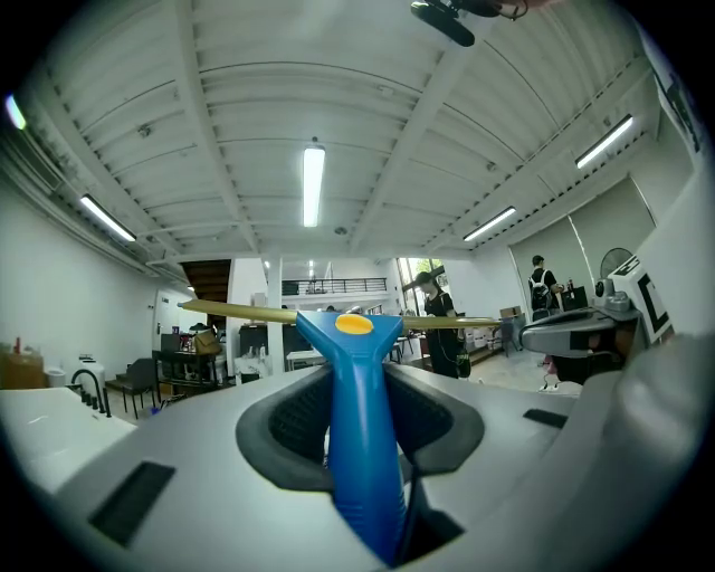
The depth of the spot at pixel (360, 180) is 6.9ft.
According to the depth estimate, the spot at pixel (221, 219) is 7.6ft from the camera.
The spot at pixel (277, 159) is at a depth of 5.2ft.
